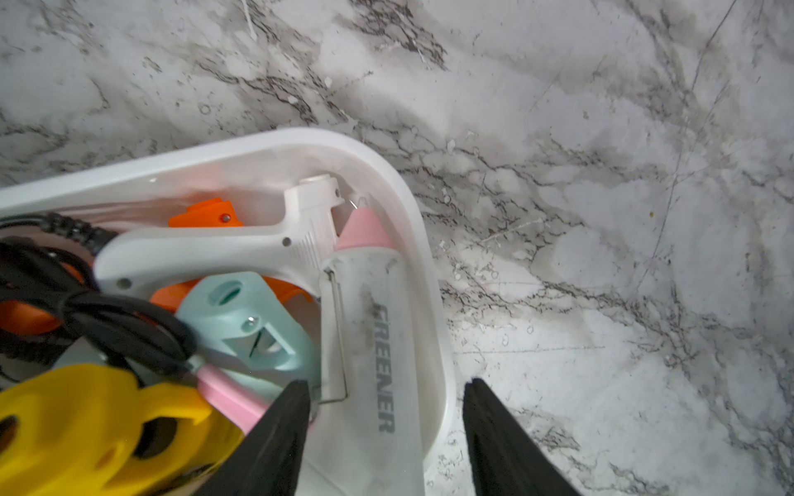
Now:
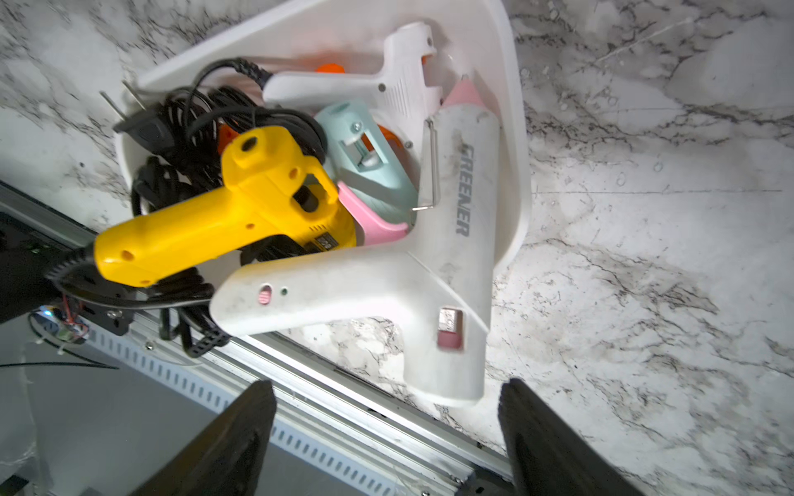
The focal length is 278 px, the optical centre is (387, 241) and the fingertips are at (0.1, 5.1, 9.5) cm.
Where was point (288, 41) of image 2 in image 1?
[149, 189]
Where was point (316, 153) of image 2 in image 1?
[172, 371]
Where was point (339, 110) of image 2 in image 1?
[222, 300]
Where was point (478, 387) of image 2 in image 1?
out of view
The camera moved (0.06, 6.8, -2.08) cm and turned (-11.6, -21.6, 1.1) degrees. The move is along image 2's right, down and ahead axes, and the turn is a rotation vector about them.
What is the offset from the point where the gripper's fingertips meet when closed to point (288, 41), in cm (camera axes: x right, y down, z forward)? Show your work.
In image 1: (149, 189)
Lens distortion: small, but non-square pixels can throw off triangulation
Estimated depth: about 16.0 cm
Right of the camera: about -5.7 cm
Down from the camera: about -10.7 cm
Offset = (right, down, depth) - fingertips = (-5.7, -10.7, 16.0) - (0.1, 5.1, 9.5) = (-5.8, -15.8, 6.5) cm
Between the fingers? no
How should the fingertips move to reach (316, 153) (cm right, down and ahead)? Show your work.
In image 1: (172, 371)
Lens distortion: small
Without the rotation = (172, 371) rotated by (11.6, 21.6, -1.1) degrees = (316, 294)
Disparity in y = 294 - 153 = 141 px
Pixels from centre = 294 - 241 = 53 px
Depth = (focal length * move down - pixels from centre * move ahead) / disparity = (278 * 6.8 - 53 * (-2.08)) / 141 = (1890.4 - (-110.24)) / 141 = 2000.64 / 141 = 14.2 cm
Right of the camera: about -3.6 cm
Down from the camera: about -4.2 cm
Offset = (right, down, depth) - fingertips = (-3.6, -4.2, 14.2) - (0.1, 5.1, 9.5) = (-3.7, -9.3, 4.7) cm
Between the fingers? no
